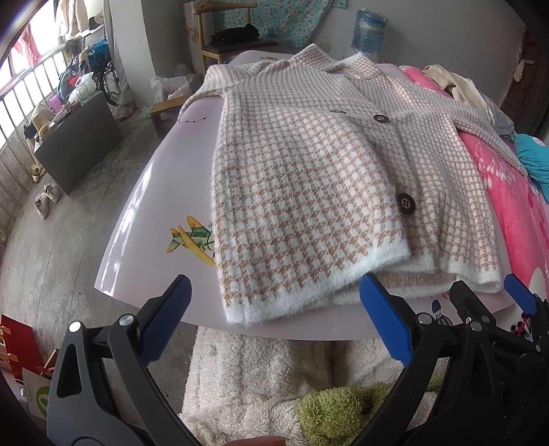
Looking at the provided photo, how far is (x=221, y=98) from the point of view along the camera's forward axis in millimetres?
352

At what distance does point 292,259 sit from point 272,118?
0.20m

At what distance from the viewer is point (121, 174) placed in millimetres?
910

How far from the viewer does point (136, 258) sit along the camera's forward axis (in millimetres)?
202

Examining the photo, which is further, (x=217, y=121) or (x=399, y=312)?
(x=217, y=121)

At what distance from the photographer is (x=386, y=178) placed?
0.20 m

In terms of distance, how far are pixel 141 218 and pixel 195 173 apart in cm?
9.2

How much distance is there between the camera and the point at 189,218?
0.744ft

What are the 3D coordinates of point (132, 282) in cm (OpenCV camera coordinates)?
(-16.2, 7.1, 18.9)

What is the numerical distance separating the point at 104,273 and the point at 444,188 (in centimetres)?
45.8

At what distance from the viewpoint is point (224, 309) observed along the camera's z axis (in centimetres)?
17.7

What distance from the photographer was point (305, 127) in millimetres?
267

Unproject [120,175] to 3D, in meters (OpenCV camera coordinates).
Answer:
(-0.853, -0.241, 0.907)

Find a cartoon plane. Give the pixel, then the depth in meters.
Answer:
(191, 240), 0.214 meters

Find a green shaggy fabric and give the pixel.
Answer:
(330, 412)

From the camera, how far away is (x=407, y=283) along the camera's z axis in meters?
0.18

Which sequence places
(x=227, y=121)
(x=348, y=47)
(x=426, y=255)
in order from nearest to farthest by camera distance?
1. (x=426, y=255)
2. (x=227, y=121)
3. (x=348, y=47)

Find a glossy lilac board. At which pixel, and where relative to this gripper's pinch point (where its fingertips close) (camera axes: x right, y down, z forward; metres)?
[151, 212], offset (-0.156, -0.043, 0.099)

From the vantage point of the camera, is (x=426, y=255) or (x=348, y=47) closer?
(x=426, y=255)

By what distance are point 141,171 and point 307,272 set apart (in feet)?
3.50
